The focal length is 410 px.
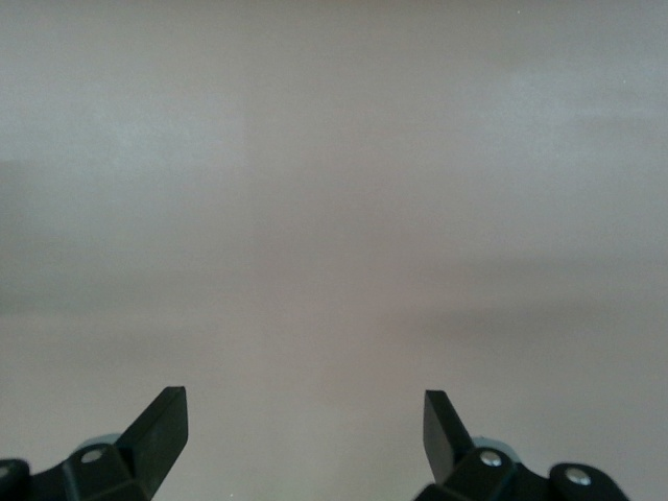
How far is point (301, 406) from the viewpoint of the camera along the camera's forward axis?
0.608 metres

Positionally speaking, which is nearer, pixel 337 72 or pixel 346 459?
pixel 337 72

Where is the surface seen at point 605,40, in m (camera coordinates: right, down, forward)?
(0.357, -0.281, 0.531)

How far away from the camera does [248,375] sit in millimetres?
600

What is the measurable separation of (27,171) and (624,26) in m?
0.829

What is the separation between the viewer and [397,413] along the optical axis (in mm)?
611

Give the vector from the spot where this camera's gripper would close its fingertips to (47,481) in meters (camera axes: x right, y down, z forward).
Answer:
(-0.064, 0.000, -0.060)

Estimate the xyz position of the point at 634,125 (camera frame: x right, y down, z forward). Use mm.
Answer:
(407, -173, 547)

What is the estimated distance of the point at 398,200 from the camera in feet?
1.844

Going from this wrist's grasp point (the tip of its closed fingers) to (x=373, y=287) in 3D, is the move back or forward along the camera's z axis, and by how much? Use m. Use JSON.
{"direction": "forward", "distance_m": 0.417}

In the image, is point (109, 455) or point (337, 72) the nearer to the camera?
point (109, 455)

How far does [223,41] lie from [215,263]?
29.9cm

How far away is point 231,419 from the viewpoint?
0.611 metres

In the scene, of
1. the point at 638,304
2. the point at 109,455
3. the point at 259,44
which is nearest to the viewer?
the point at 109,455

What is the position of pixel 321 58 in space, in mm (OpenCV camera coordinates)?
(-19, -256, 533)

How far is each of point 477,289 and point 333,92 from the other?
34.2 centimetres

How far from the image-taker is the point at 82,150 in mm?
550

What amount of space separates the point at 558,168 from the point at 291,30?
408mm

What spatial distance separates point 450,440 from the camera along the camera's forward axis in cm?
11.5

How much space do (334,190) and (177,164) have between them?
0.218 m

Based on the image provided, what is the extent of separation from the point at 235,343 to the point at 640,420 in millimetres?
627

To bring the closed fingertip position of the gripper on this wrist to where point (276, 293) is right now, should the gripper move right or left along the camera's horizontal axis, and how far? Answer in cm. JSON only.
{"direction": "left", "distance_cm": 7.6}

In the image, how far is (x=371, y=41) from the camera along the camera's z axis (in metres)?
0.530

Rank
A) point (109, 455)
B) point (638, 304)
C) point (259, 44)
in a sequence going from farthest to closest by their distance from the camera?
1. point (638, 304)
2. point (259, 44)
3. point (109, 455)

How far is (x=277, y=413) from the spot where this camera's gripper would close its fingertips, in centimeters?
49.0

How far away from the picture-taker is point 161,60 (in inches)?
20.95
